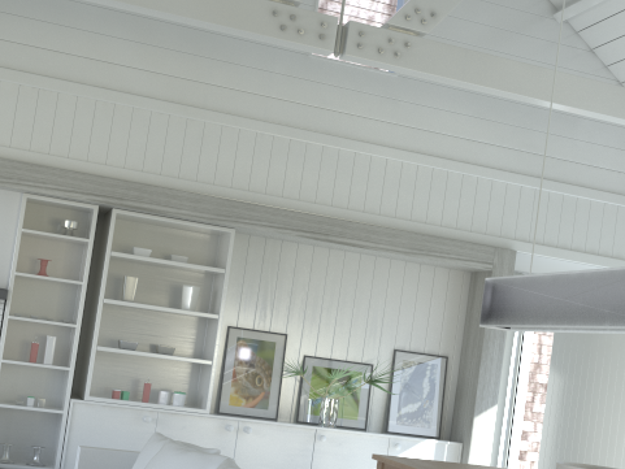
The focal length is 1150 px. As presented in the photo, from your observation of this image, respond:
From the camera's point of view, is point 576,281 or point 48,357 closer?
point 576,281

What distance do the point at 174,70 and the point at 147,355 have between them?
216 centimetres

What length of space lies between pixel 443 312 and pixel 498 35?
93.8 inches

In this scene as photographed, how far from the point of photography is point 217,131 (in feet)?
29.3

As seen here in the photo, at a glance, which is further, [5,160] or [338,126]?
[338,126]

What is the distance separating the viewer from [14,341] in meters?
8.80

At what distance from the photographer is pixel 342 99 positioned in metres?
9.24

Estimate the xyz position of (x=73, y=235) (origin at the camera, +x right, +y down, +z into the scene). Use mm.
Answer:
(-1773, 17, 8720)

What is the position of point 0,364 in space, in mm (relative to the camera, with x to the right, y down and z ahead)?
(-2242, 945, 8429)

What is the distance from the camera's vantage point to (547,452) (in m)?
11.7

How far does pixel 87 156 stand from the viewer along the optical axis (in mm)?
8662

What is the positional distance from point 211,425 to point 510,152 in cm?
336

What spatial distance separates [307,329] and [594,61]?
3421mm

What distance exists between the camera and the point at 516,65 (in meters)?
7.14

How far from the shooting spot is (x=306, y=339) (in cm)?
938

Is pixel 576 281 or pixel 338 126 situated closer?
pixel 576 281

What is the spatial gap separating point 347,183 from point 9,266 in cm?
265

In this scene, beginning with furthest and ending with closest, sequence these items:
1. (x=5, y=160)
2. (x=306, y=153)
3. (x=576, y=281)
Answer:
1. (x=306, y=153)
2. (x=5, y=160)
3. (x=576, y=281)

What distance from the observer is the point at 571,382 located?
11.5m

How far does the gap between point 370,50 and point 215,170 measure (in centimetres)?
239

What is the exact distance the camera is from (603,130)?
32.4 feet

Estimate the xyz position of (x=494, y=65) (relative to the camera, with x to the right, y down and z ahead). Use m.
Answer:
(1.13, -1.04, 7.10)

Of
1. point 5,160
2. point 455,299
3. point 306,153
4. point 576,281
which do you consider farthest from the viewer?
point 455,299
